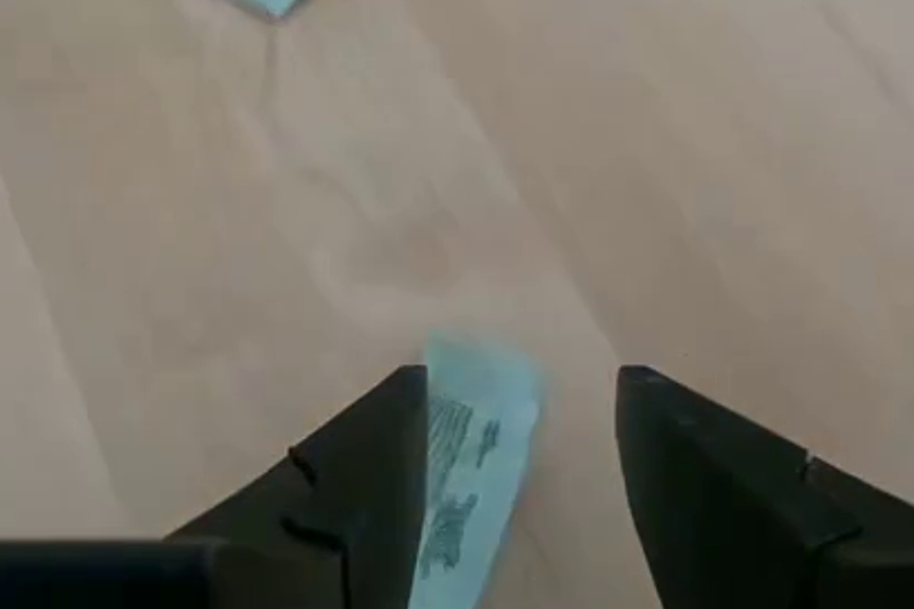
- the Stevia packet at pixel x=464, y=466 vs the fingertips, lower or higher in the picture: lower
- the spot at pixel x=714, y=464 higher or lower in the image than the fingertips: lower
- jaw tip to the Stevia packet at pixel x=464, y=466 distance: 3.1 cm
